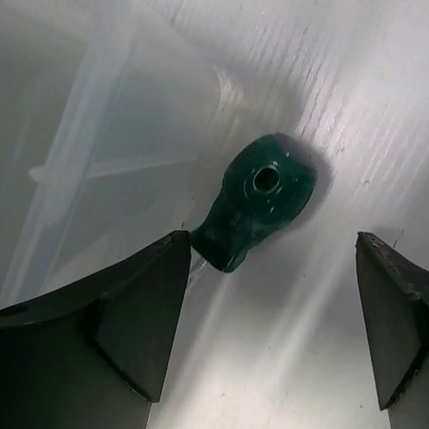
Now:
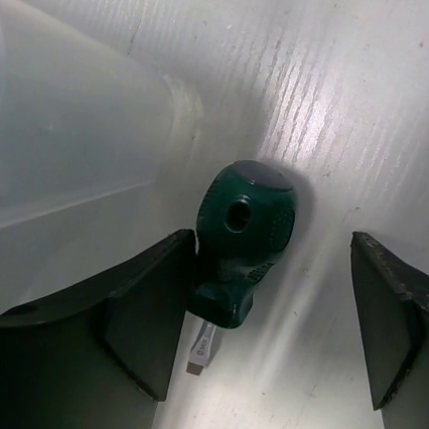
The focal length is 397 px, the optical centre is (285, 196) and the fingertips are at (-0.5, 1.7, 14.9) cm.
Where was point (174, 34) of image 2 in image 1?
[212, 16]
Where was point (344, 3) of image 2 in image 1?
out of view
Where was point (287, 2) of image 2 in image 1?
out of view
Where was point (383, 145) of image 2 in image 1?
[393, 126]
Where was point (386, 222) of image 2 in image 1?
[392, 195]
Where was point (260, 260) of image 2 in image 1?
[275, 220]
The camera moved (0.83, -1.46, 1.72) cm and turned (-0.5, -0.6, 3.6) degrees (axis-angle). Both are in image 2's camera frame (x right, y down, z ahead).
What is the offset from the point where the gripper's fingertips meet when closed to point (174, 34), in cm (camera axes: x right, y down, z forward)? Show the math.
Same point in image 1: (212, 16)
Lens distortion: small
With the camera's turn undone = (212, 16) rotated by (0.5, 0.6, -3.6) degrees = (205, 17)
Disparity in x = 205 − 174 = 31 px
Pixels from centre = 205 − 285 = -80 px
Depth = (focal length × move right − pixels from centre × move ahead) / disparity = (397 × 0.83 − (-80) × 1.72) / 31 = (329.51 − (-137.6)) / 31 = 467.11 / 31 = 15.1 cm
Right of the camera = (x − centre x) × depth / focal length = (174 − 285) × 15.1 / 397 = -4.2 cm
Down from the camera = (y − centre y) × depth / focal length = (34 − 196) × 15.1 / 397 = -6.2 cm
From the fingertips = (right, down, depth) − fingertips = (-4.2, -6.2, 15.1) − (-0.5, 1.7, 14.9) = (-3.7, -7.9, 0.2) cm
Between the fingers? no
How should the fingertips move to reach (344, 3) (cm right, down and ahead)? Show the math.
Same point in image 1: out of view, so can't triangulate
Depth ≈ 14.0 cm
Right of the camera = (x − centre x) × depth / focal length = (344 − 285) × 14.0 / 397 = 2.1 cm
Down from the camera = (y − centre y) × depth / focal length = (3 − 196) × 14.0 / 397 = -6.8 cm
From the fingertips = (right, down, depth) − fingertips = (2.1, -6.8, 14.0) − (-0.5, 1.7, 14.9) = (2.6, -8.5, -0.9) cm
Between the fingers? no
